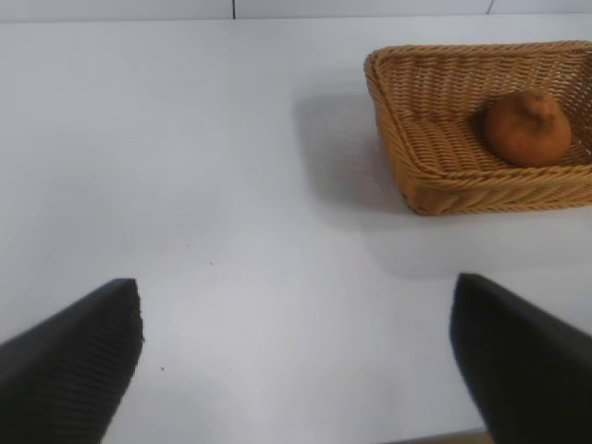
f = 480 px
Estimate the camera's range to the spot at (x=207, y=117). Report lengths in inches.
20.6 in.
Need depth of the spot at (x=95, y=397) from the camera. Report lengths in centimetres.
About 9.9 cm.
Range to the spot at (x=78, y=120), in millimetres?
Roughly 503 mm from the viewpoint.
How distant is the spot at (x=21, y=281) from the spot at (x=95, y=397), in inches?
Roughly 13.4 in.
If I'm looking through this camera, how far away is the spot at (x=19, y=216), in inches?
16.7 in or so.
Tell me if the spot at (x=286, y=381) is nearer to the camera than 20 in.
yes
